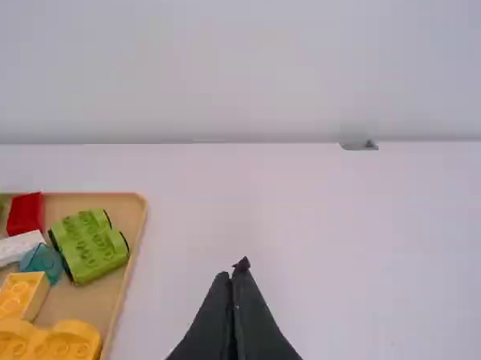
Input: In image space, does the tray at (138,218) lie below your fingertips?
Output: no
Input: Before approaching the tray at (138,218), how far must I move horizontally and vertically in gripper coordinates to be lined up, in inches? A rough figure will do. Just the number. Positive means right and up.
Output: [-5, -6]
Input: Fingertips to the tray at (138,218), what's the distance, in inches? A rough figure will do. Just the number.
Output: 13
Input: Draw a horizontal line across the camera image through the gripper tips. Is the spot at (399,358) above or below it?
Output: below
